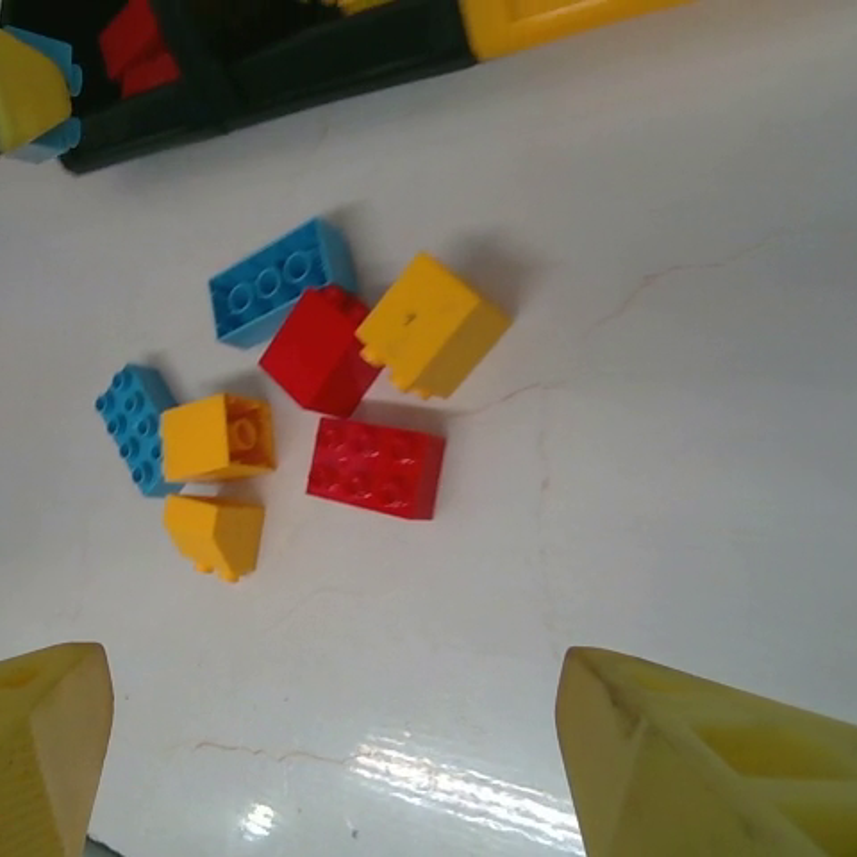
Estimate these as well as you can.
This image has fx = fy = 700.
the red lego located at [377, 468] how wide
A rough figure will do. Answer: 3 centimeters.
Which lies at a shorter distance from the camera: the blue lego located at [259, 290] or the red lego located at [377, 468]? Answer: The red lego.
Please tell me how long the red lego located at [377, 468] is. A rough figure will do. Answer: 5 centimeters.
